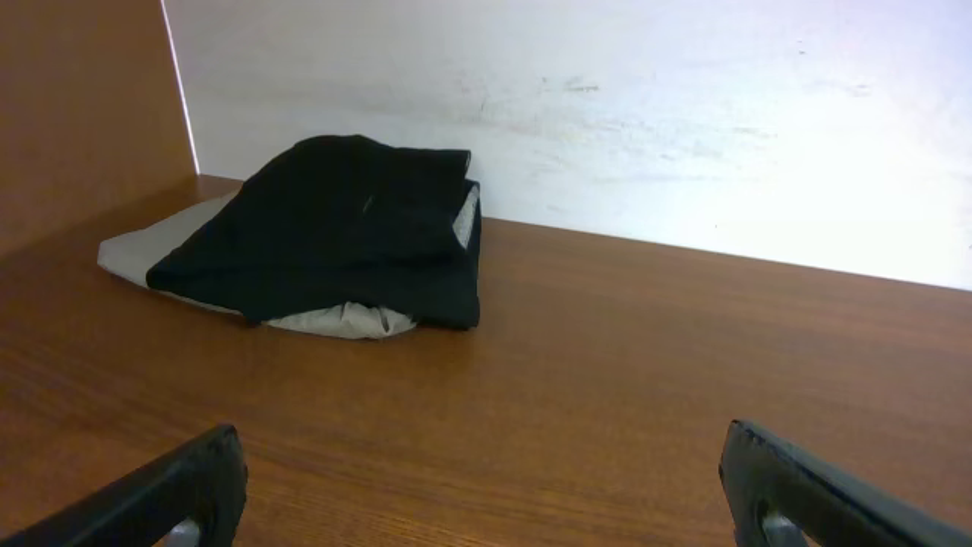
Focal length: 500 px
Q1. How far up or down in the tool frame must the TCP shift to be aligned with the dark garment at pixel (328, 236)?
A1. Down: 95 mm.

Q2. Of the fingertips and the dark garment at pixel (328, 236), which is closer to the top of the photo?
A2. The dark garment at pixel (328, 236).

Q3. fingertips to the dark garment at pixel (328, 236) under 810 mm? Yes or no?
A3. Yes.

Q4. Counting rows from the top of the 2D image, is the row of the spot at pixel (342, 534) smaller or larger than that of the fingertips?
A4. Larger.

